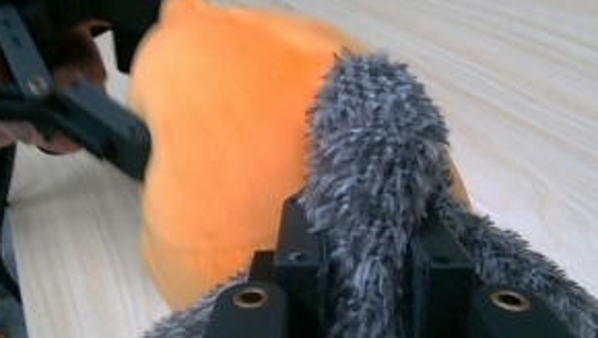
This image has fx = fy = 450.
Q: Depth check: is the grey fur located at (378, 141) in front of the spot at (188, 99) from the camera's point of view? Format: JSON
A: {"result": true}
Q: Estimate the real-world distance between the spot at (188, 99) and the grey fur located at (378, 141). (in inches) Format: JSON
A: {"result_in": 3.2}
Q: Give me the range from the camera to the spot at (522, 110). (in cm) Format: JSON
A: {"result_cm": 25.8}
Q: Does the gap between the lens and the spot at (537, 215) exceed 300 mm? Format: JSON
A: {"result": false}
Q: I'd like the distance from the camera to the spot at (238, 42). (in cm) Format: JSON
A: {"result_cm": 14.9}
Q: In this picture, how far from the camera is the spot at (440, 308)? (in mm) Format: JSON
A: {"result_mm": 71}
